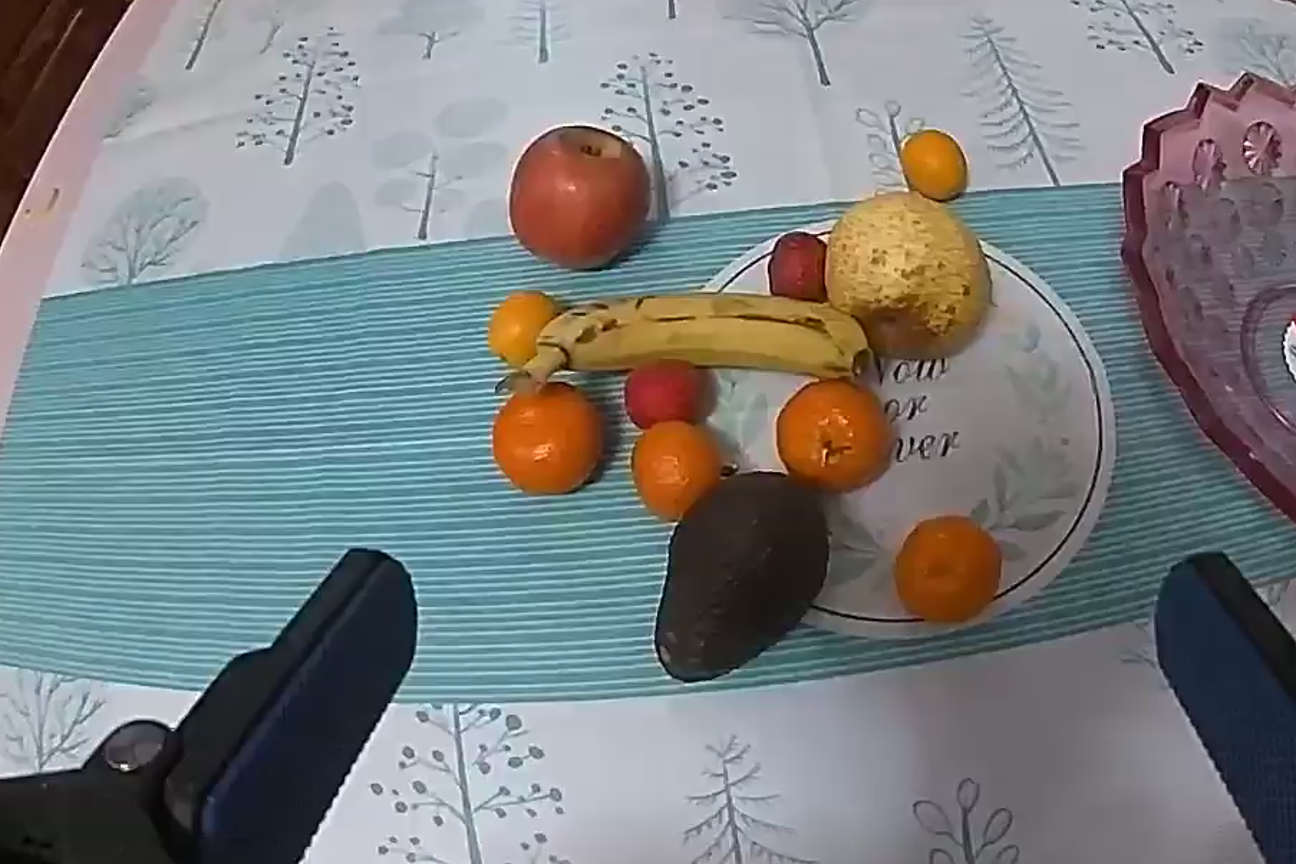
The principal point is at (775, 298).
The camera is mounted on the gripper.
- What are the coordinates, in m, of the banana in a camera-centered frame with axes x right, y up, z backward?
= (-0.027, -0.011, -0.365)
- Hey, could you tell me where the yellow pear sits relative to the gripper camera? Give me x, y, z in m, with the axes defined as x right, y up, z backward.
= (0.051, 0.013, -0.340)
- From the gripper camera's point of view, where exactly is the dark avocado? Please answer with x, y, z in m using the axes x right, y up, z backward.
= (-0.011, -0.089, -0.286)
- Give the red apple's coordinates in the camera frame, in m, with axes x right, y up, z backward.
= (-0.085, 0.050, -0.381)
